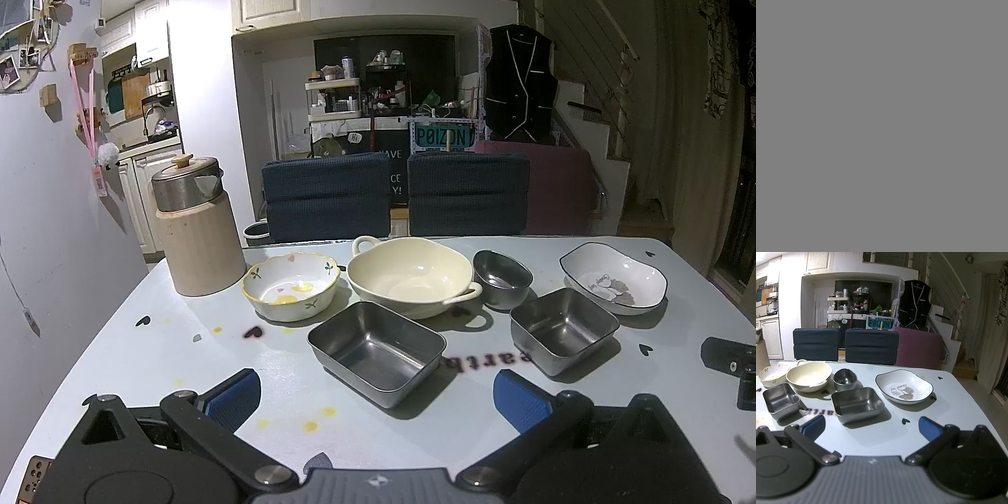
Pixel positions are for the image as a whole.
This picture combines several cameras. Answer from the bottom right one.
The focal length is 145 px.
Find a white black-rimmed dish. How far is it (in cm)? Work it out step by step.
Pixel: (904, 385)
Opposite edges: (878, 386), (933, 386)
Size in the image = 933 − 878 = 55 px
Actual size ≈ 19.2 cm
Distance from the camera = focal length × actual size ÷ size in the image = 145 × 19.2 ÷ 55 = 50.6 cm
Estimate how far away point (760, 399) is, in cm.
38.2
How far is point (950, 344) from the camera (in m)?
2.06
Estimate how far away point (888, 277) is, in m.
1.69
